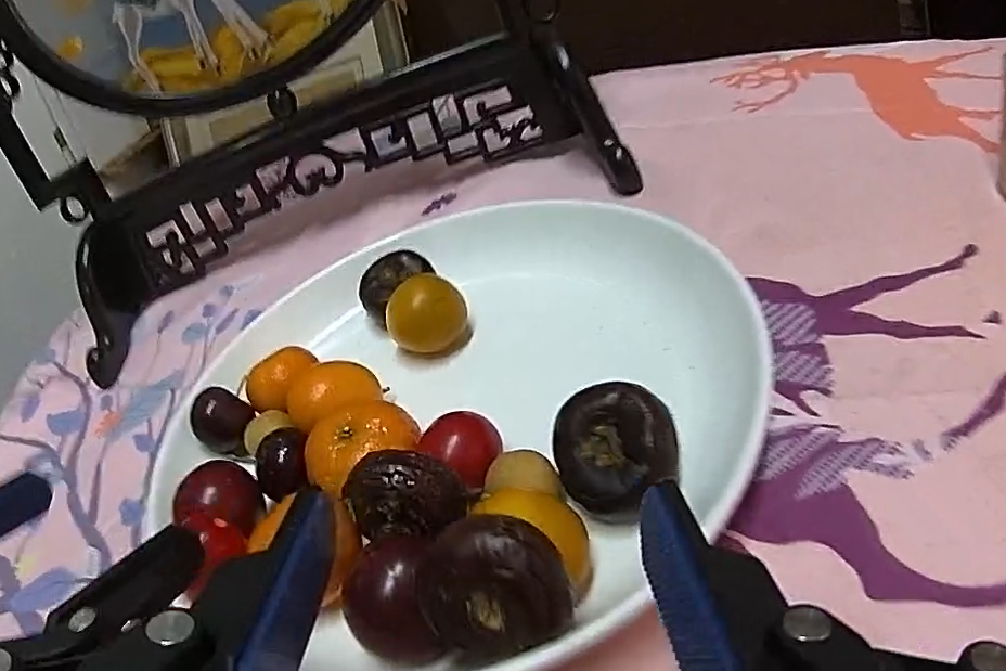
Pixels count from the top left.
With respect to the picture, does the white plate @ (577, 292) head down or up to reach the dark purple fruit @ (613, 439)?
down
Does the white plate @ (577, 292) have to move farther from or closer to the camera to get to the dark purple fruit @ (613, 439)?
closer
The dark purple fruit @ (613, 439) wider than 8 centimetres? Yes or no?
no
